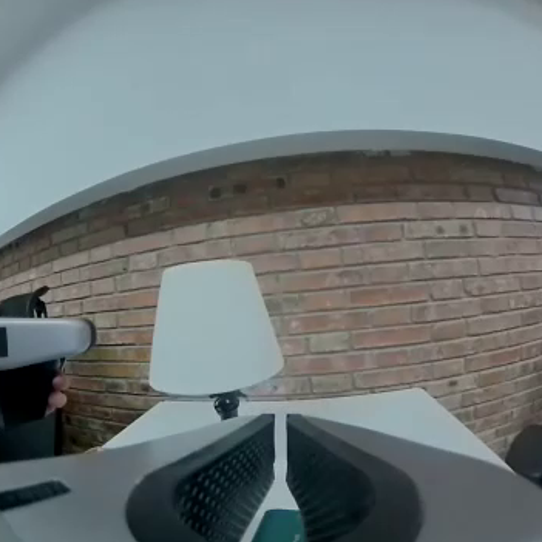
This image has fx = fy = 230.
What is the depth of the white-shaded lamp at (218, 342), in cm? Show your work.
Physical size: about 17.6 cm
Edge pixels: (213, 396), (228, 259)
Apparent size = sqrt((228 - 213)^2 + (396 - 259)^2) = 138 px
Depth = focal length * physical size / apparent size = 230 * 17.6 / 138 = 29.3 cm
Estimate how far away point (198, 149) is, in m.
0.485
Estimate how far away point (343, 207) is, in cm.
59.8
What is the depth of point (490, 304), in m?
0.571
